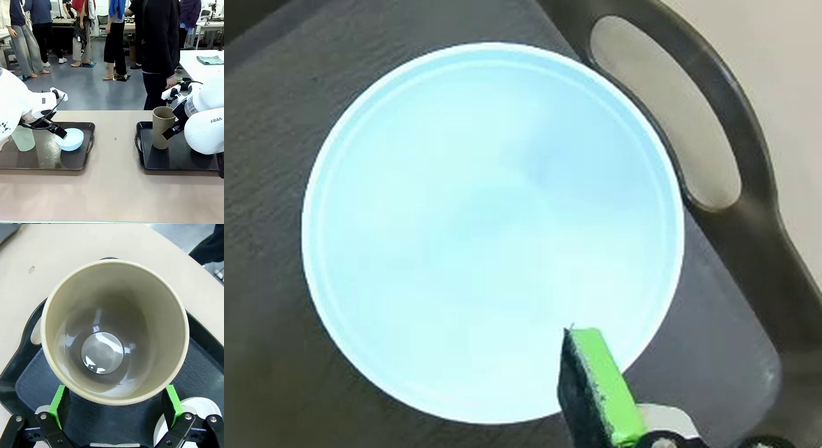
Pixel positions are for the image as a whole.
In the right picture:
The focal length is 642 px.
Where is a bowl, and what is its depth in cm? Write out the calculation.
Pixel: (495, 229)
Edge pixels: (328, 330), (654, 130)
Size in pixels = √((654 - 328)² + (330 - 130)²) = 382 px
Real size ≈ 11.4 cm
Distance = focal length × real size / size in pixels = 642 × 11.4 / 382 = 19.2 cm
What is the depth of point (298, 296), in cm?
23.9
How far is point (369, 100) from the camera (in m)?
0.189
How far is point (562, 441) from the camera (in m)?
0.227
